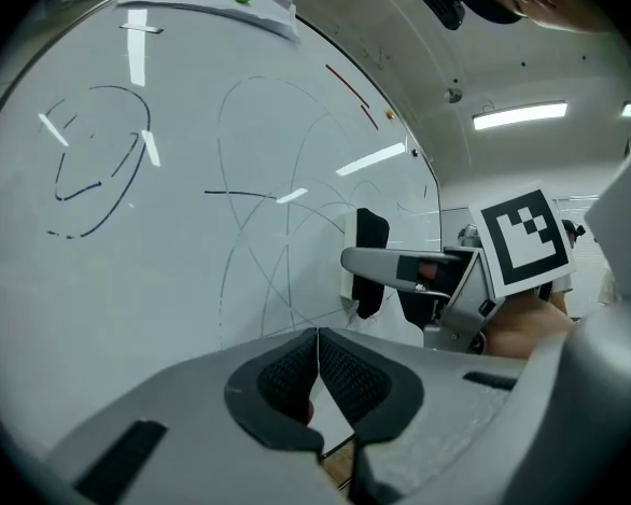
camera depth of the spot at 386,158 (millimeters): 304
distance the spot at 238,206 to the spot at 453,194 (millimeters): 3359
depth reading for the spot at 453,194 (millimeters): 2213
